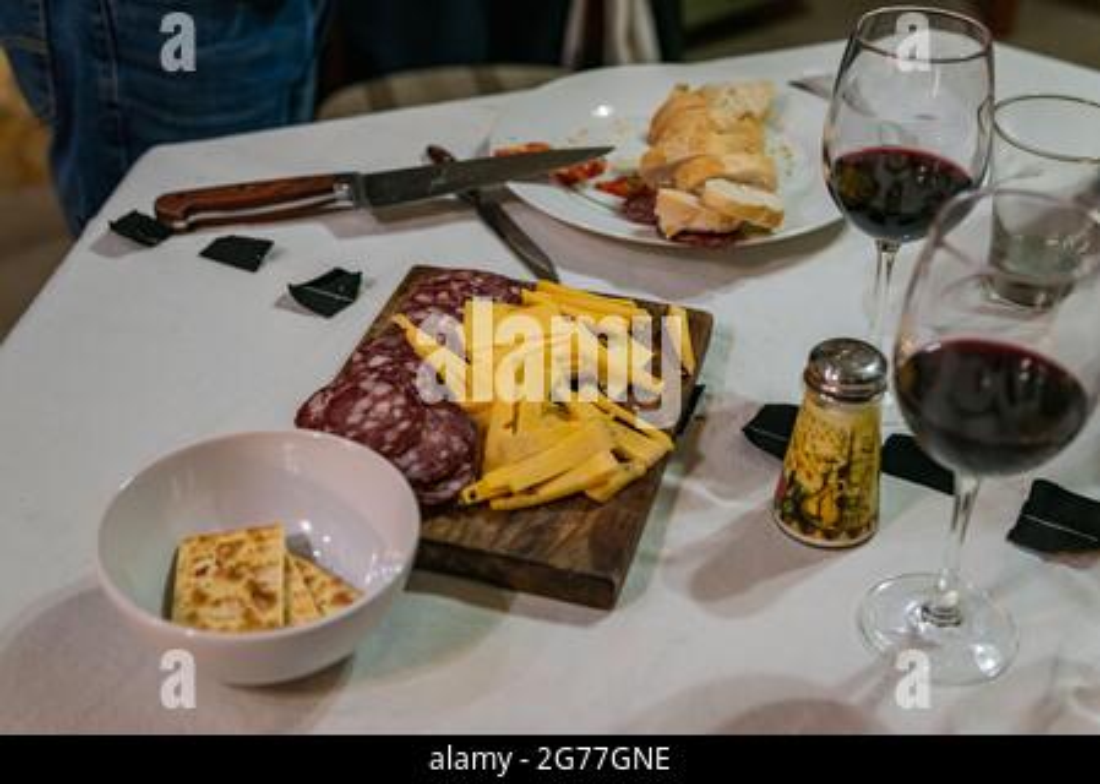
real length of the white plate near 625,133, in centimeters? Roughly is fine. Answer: Roughly 23 centimetres.
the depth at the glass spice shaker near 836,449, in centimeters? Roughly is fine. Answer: Roughly 100 centimetres.
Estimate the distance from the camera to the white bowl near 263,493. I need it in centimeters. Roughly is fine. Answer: Roughly 101 centimetres.
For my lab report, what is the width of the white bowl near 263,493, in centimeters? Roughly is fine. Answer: Roughly 16 centimetres.
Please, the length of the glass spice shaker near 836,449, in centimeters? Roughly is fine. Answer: Roughly 10 centimetres.
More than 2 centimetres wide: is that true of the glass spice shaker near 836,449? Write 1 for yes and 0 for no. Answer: 1
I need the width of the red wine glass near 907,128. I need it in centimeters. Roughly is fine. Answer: Roughly 9 centimetres.
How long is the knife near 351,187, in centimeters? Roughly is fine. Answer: Roughly 29 centimetres.
